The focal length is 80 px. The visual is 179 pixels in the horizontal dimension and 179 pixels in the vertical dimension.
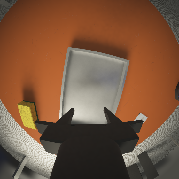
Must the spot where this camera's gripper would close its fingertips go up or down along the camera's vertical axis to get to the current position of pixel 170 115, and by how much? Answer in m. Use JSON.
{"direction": "down", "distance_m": 0.473}

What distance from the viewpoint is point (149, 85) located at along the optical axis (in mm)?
213

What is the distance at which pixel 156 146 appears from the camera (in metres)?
1.217

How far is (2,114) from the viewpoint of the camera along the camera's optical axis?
960 millimetres

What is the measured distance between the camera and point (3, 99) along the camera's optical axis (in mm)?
224

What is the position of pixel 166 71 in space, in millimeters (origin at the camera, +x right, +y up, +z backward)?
(273, 66, -200)

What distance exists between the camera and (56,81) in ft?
0.685

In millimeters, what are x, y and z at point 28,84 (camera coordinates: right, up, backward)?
(-190, 15, -210)

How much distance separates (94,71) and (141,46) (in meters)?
0.160

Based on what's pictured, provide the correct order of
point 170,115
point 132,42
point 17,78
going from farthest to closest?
point 170,115 → point 17,78 → point 132,42

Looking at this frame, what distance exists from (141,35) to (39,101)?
37.0 centimetres

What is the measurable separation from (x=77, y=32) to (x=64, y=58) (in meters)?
0.078

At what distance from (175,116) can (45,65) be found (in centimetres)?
219.3

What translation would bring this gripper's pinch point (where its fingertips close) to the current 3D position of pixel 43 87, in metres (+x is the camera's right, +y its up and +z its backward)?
(-0.130, 0.038, -0.077)

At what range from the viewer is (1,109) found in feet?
3.049

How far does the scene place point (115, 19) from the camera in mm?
165

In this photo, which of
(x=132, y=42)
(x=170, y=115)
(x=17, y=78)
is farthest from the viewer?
(x=170, y=115)

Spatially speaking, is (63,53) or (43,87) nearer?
(63,53)

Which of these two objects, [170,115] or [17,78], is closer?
[17,78]

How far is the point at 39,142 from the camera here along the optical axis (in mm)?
276

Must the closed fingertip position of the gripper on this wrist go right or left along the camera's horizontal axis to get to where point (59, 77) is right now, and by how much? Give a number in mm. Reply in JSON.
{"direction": "left", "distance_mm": 79}

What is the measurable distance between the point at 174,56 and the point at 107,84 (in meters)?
0.317

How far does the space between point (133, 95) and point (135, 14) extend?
0.262 metres

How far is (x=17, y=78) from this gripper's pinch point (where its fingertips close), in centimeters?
26.1

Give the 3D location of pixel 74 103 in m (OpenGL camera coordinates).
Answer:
(-0.043, -0.040, -0.222)

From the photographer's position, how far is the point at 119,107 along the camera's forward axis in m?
0.229
